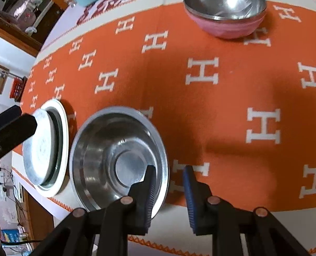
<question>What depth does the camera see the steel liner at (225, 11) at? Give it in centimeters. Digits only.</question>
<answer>18.2</answer>
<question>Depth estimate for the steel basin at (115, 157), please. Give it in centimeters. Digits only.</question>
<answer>23.0</answer>
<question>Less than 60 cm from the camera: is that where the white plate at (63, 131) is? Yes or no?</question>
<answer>Yes</answer>
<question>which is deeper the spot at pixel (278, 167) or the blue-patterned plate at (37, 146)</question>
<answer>blue-patterned plate at (37, 146)</answer>
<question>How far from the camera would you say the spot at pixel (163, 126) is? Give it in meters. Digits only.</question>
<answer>0.213</answer>
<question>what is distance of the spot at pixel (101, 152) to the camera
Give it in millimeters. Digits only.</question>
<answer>229</answer>
